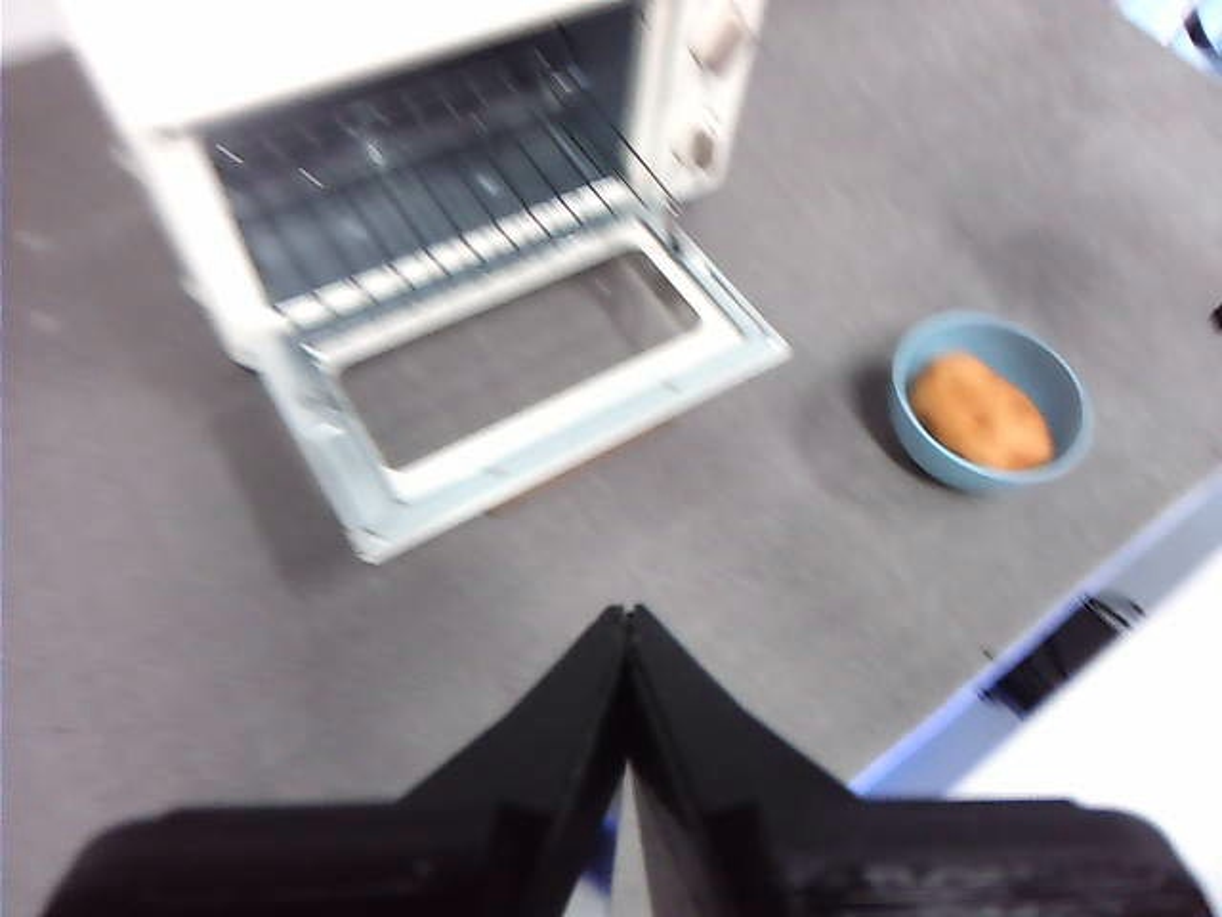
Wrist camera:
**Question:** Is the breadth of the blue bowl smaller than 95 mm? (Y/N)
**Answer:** N

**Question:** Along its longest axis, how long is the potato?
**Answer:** 89 mm

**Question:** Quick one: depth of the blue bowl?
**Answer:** 572 mm

